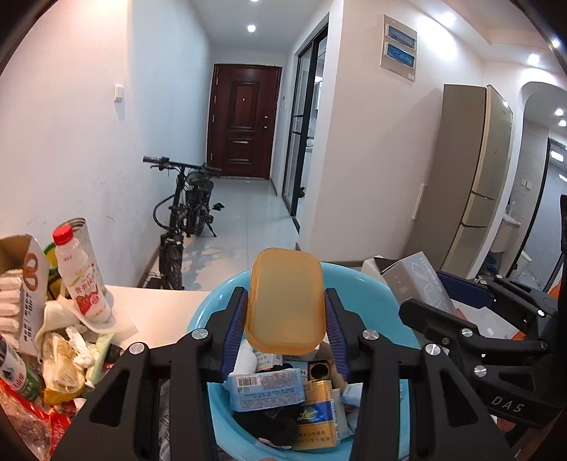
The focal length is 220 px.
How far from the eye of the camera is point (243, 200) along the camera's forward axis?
300.5 cm

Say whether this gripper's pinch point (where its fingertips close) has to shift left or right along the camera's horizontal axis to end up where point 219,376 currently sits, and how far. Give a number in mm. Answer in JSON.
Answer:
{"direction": "left", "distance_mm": 22}

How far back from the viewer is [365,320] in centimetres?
31.0

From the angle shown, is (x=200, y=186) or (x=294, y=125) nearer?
(x=200, y=186)

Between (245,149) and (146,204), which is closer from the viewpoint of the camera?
(146,204)

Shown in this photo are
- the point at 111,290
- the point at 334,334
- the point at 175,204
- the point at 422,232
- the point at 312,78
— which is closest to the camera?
the point at 334,334

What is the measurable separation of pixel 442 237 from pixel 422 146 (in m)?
0.731

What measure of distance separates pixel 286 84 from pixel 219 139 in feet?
5.028

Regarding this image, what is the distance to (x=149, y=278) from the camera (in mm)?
1388

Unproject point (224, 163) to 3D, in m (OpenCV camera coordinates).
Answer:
(-1.053, -1.342, 3.732)

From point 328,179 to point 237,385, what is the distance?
140.4 cm

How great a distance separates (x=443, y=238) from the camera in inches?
53.13

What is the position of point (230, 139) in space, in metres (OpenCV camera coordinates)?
(-0.933, -1.740, 3.535)

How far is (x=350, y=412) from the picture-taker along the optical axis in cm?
20.6

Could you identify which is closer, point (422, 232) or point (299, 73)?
point (422, 232)

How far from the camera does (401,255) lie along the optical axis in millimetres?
1870

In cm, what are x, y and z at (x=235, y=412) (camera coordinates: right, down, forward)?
(-4.8, 18.0, 16.5)

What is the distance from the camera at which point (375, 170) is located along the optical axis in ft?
4.676

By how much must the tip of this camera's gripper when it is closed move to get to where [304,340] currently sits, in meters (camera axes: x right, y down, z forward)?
(0.011, 0.016, -0.031)

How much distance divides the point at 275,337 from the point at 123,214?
137.7 cm

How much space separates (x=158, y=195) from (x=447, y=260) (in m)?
2.415

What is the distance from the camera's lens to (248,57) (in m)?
2.787

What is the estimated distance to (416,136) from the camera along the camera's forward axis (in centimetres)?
131.9

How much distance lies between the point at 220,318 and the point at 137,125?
1.538 m

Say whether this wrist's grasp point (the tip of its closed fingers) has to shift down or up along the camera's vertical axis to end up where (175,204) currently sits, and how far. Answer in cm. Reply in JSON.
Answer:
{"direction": "up", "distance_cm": 22.9}

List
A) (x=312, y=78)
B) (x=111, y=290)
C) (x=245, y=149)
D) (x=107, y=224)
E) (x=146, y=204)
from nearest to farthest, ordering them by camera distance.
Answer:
1. (x=111, y=290)
2. (x=107, y=224)
3. (x=146, y=204)
4. (x=312, y=78)
5. (x=245, y=149)

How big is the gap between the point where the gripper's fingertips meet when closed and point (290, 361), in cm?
20.3
